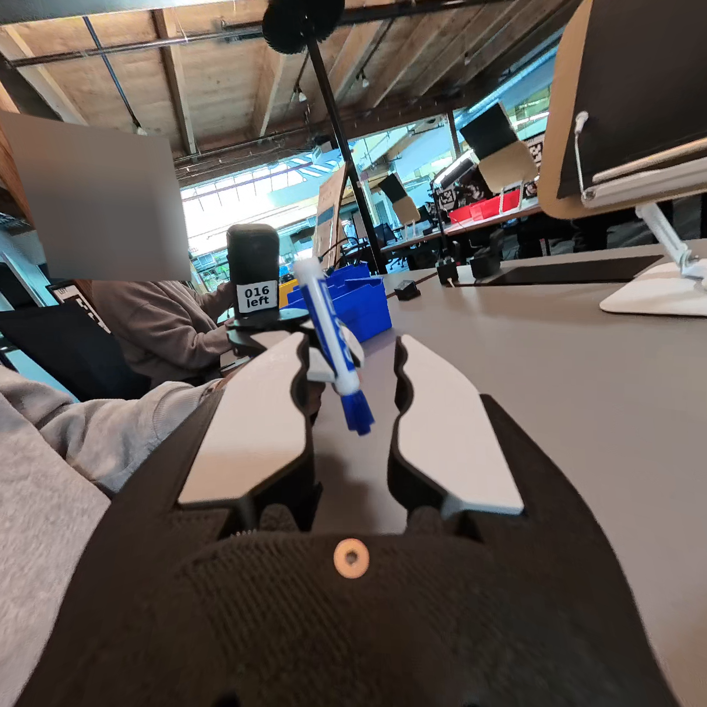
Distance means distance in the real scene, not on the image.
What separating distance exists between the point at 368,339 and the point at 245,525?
534mm

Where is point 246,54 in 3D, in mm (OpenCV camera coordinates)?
(-1326, -3697, 3665)

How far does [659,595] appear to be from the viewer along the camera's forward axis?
0.131 m

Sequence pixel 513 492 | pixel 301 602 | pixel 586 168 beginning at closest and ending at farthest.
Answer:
pixel 301 602
pixel 513 492
pixel 586 168

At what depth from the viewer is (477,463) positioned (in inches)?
2.84

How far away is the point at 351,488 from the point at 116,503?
0.707 ft

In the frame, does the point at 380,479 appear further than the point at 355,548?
Yes

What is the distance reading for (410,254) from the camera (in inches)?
116.02

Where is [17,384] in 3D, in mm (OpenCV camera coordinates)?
(-360, 33, 318)

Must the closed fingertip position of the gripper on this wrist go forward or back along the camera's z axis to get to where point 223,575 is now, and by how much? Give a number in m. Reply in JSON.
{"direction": "back", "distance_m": 0.098}

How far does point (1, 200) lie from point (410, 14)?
5943mm

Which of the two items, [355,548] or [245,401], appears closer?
[355,548]

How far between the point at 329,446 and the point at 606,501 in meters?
0.228

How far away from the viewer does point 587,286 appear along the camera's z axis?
0.450 metres

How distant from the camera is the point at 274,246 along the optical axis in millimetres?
274

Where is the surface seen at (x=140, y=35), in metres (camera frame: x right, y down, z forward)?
(-2.086, -3.113, 2.900)

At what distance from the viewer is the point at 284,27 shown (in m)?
1.374

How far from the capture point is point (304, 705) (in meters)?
0.037

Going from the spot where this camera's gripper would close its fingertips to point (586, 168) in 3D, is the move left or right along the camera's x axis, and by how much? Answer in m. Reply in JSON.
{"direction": "right", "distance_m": 0.252}

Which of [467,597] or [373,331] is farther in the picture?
[373,331]

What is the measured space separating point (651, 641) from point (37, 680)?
0.645 ft

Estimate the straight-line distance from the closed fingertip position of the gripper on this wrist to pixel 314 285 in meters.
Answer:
0.063

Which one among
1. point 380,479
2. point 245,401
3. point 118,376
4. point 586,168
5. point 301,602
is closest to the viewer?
point 301,602

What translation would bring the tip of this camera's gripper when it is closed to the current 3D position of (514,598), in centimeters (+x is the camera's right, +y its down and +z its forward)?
(2.5, 4.5, -9.9)

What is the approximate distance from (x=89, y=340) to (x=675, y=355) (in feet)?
5.049

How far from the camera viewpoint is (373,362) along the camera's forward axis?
480mm

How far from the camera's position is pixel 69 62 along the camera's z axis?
2893mm
